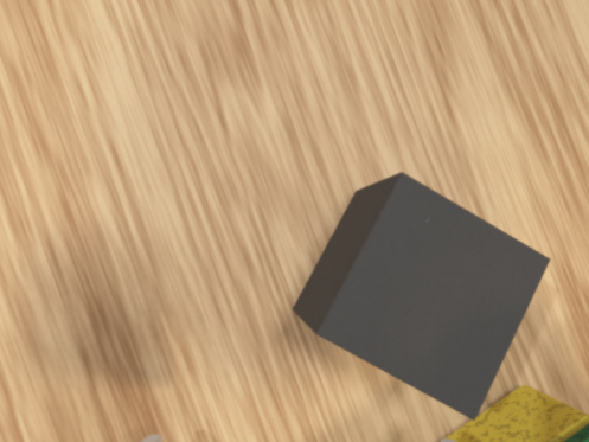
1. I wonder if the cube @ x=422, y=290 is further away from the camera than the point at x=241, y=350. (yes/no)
No
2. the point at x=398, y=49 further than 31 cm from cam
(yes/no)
No
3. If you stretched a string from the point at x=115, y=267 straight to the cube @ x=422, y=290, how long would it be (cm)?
8.7 cm
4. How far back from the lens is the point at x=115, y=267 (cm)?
14.3 cm
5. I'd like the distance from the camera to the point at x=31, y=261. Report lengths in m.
0.140 m
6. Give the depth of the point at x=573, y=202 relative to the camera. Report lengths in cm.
16.4 cm
